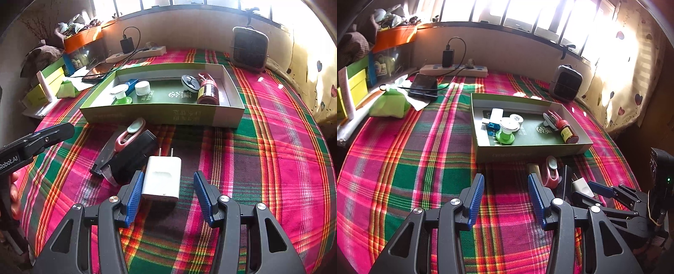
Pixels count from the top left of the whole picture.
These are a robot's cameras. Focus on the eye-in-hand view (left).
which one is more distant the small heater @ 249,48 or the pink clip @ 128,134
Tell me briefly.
I'd go with the small heater.

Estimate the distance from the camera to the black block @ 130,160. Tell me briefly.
It's 5 in away.

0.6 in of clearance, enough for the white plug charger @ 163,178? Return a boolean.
false

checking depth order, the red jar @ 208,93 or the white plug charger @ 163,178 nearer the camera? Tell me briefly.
It's the white plug charger.

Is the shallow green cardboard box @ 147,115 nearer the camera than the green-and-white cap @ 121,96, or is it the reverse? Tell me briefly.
The shallow green cardboard box, it seems.

